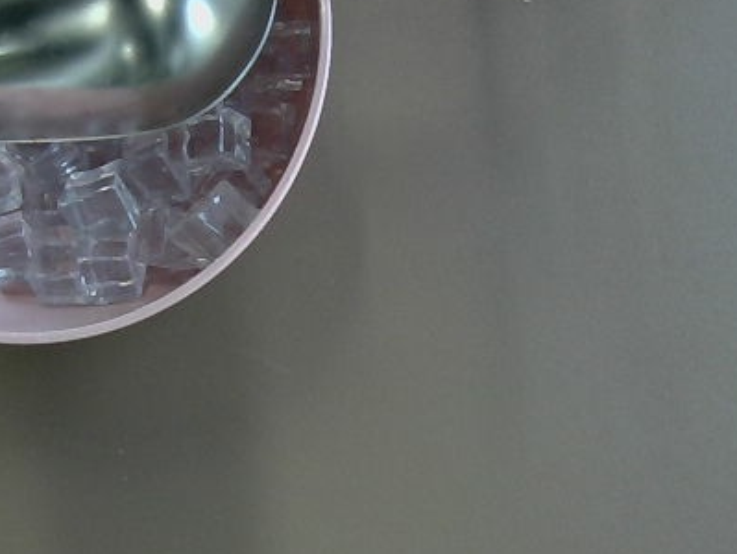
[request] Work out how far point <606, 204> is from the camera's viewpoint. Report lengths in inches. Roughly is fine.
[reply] Approximately 15in
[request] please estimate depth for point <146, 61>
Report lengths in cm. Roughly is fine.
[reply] Approximately 28cm
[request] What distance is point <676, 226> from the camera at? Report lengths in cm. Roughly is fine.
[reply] Approximately 37cm
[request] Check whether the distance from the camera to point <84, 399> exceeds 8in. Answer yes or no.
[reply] Yes
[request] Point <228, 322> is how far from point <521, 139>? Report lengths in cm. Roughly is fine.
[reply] Approximately 15cm
